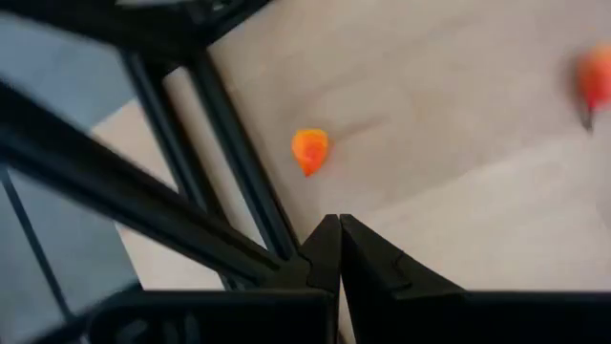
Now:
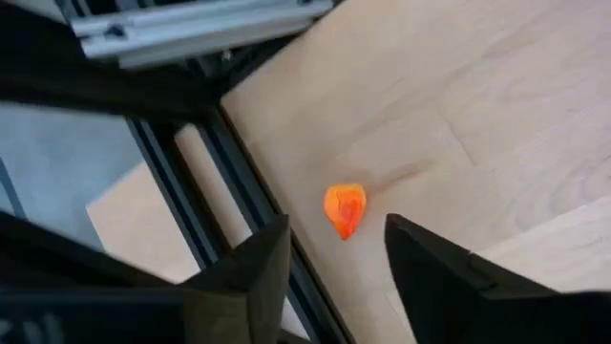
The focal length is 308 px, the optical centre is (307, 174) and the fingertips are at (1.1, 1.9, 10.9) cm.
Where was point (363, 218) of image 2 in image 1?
[325, 161]
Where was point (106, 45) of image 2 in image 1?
out of view
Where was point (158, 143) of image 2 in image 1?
[148, 81]
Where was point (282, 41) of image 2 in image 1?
out of view
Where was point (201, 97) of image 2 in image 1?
[190, 43]
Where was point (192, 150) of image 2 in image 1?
[179, 91]
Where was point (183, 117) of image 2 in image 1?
[173, 57]
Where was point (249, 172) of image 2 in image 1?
[230, 114]
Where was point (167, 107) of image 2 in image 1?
[159, 44]
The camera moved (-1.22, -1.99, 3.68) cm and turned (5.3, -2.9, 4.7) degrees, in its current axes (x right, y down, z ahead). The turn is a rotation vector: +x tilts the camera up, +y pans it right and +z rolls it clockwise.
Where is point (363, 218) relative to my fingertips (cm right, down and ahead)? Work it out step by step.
In image 1: (325, 161)
Lens distortion: small
Corrected for the turn = (325, 161) rotated by (-5.3, 2.9, -4.7) degrees = (341, 187)
Disparity in y = 187 - 218 = -31 px
Pixels from centre = 187 - 174 = 13 px
Depth = (focal length × move down - pixels from centre × move ahead) / disparity = (308 × (-1.99) - 13 × 3.68) / (-31) = (-612.92 - 47.84) / (-31) = -660.76 / (-31) = 21.3 cm
Right of the camera = (x - centre x) × depth / focal length = (363 - 307) × 21.3 / 308 = 3.9 cm
Down from the camera = (y - centre y) × depth / focal length = (218 - 174) × 21.3 / 308 = 3.0 cm
From the fingertips = (right, down, depth) - fingertips = (3.9, 3.0, 21.3) - (1.1, 1.9, 10.9) = (2.8, 1.1, 10.4) cm
Would closing now pinch that exact spot? no
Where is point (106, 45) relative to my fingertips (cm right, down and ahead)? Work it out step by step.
In image 1: out of view, so can't triangulate
Depth ≈ 15.4 cm
Right of the camera ≈ -10.2 cm
Down from the camera ≈ -6.5 cm
From the fingertips = (right, down, depth) - fingertips = (-10.2, -6.5, 15.4) - (1.1, 1.9, 10.9) = (-11.3, -8.4, 4.5) cm
Would closing now pinch that exact spot? no
